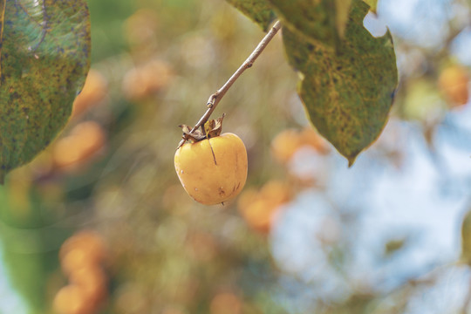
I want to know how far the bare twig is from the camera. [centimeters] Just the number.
56.7
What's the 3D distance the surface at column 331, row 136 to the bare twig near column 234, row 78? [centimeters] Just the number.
8.7
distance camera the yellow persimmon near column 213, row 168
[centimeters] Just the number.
66.8
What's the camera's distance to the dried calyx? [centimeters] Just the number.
67.1
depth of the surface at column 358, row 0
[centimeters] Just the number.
59.3
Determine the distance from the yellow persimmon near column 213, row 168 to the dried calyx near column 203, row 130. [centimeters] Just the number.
3.3
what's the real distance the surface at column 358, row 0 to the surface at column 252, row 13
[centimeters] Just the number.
8.0
